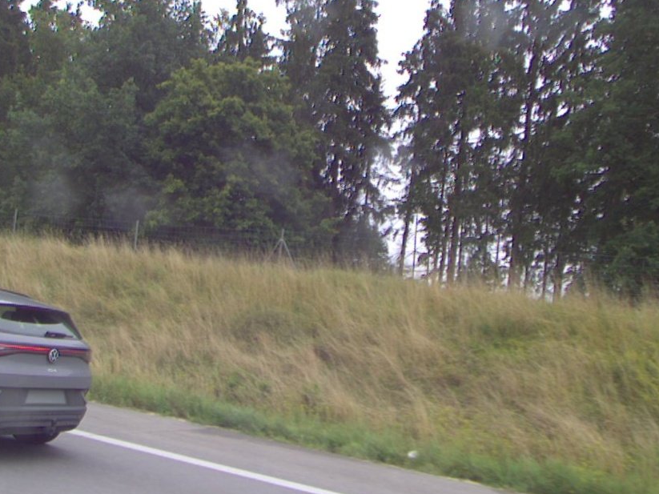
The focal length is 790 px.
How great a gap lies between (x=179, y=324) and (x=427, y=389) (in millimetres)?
7019

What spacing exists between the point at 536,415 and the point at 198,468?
814 cm

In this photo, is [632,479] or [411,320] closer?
[632,479]

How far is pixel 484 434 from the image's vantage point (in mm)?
13666

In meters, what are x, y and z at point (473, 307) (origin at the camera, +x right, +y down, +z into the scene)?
(3.26, 1.35, 18.45)

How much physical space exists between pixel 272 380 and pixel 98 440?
10016 mm

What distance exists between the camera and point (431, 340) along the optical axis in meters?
16.9

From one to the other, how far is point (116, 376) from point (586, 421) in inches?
411

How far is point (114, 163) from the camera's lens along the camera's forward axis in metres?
31.3

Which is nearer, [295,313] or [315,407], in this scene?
[315,407]

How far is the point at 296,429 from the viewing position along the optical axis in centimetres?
1252

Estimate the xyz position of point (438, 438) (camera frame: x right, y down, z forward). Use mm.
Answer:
(1607, 2740, 11713)

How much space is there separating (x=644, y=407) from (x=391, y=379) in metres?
4.73

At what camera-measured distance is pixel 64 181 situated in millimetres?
30355

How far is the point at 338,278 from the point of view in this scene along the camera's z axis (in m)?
20.6

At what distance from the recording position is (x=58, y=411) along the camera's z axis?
6137 mm

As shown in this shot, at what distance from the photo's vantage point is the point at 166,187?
102 feet

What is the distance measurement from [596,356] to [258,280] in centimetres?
893

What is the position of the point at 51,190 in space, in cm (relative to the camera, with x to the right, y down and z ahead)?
(-1163, -231, 3243)

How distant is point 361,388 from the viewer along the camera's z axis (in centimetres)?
1607

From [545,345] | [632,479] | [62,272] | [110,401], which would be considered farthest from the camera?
[62,272]

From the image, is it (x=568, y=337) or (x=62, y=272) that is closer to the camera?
(x=568, y=337)

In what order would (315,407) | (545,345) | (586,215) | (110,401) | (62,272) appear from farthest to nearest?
(586,215) → (62,272) → (545,345) → (315,407) → (110,401)
